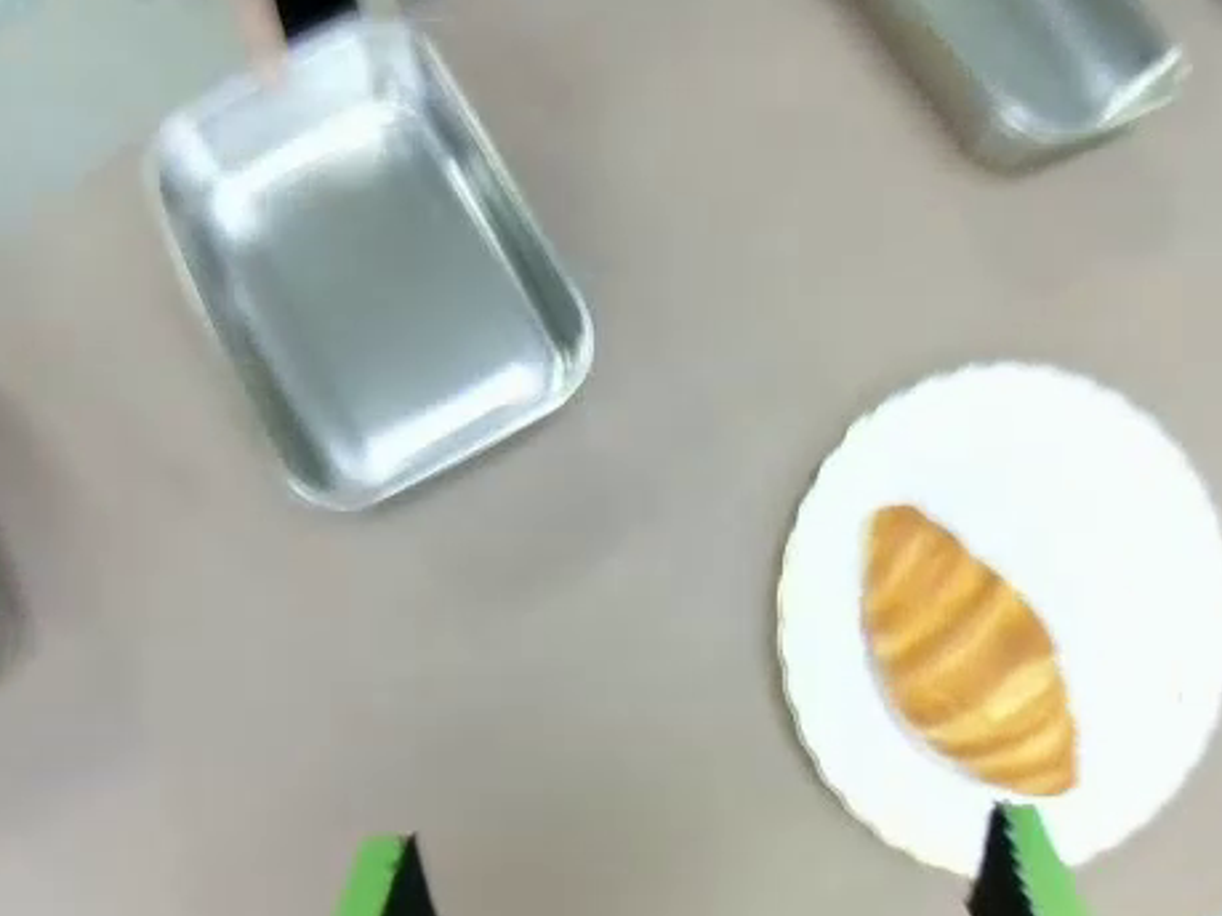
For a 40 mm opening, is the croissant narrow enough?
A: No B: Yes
A
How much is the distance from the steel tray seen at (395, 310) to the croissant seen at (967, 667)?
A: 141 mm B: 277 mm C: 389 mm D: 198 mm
B
